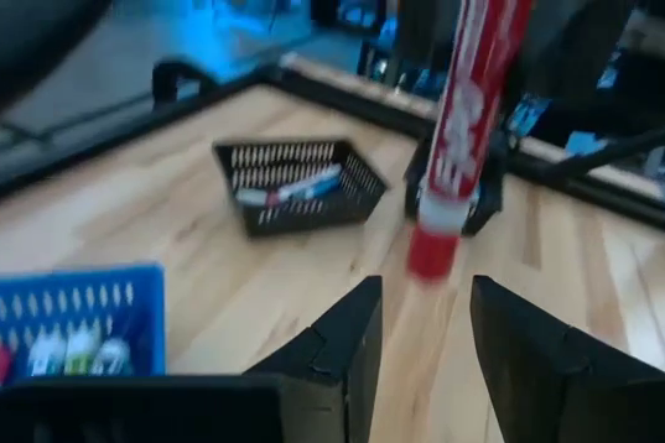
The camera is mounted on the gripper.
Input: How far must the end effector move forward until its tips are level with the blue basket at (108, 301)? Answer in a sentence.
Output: The fingertips would draw level with the blue basket at (108, 301) after a forward move of 13.0cm.
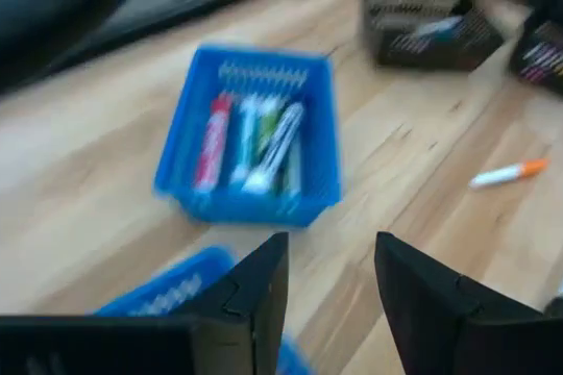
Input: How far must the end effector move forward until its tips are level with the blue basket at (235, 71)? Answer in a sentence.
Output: The fingertips would draw level with the blue basket at (235, 71) after a forward move of 21.8cm.
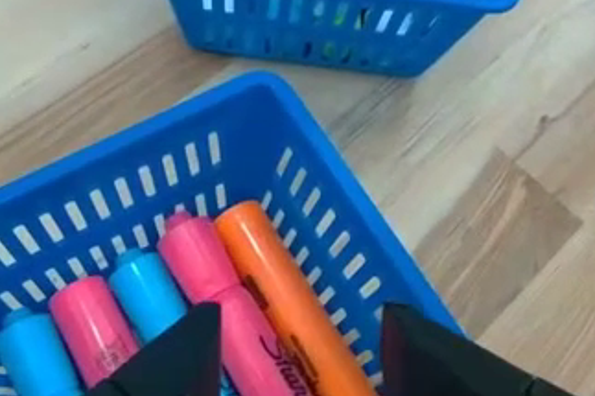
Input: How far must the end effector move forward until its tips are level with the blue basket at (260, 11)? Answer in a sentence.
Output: The fingertips would draw level with the blue basket at (260, 11) after a forward move of 10.6cm.
